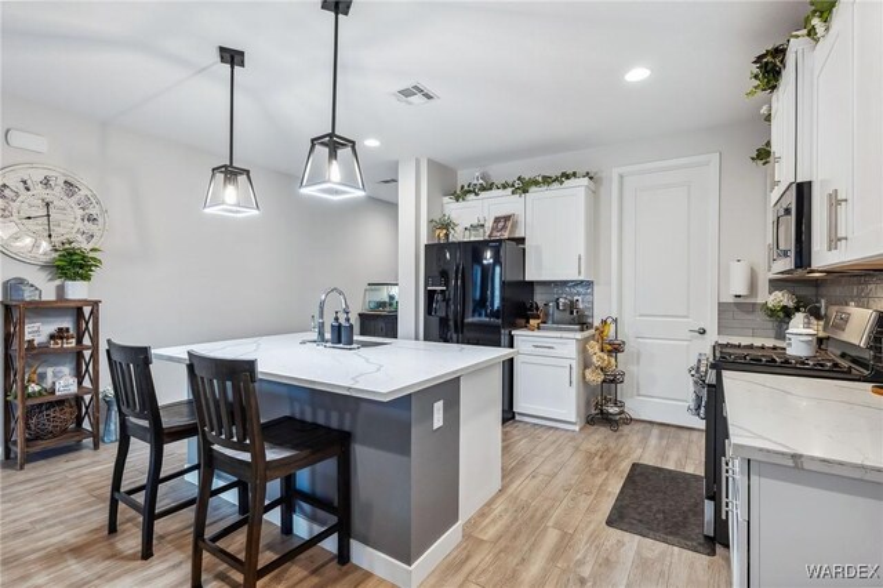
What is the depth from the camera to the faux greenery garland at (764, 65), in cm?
223.4
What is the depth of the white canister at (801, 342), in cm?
222.1
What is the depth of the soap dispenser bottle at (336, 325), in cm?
291.0
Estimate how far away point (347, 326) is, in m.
2.88
